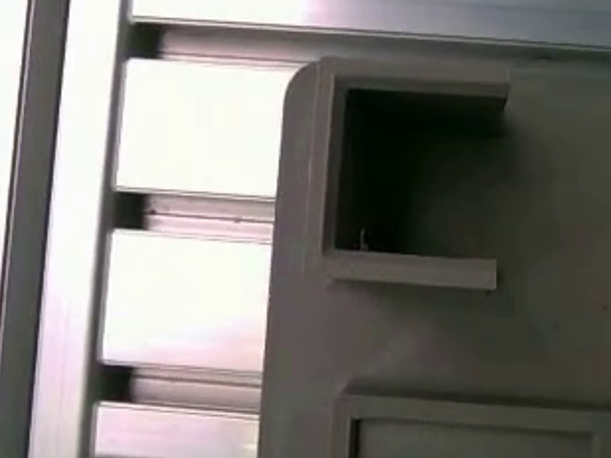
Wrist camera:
3D dist pixel <246, 113> to pixel <232, 74> (millimeters): 10
pixel <232, 74> depth from viewpoint (millimeters): 186
line length pixel <534, 180> to pixel <343, 346> (millimeters): 55
estimated depth of pixel <212, 253> (millimeters): 185
distance from camera to pixel <560, 352> (millimeters): 162
straight-line distance pixel <212, 253> to pixel <562, 8> (millimeters): 98
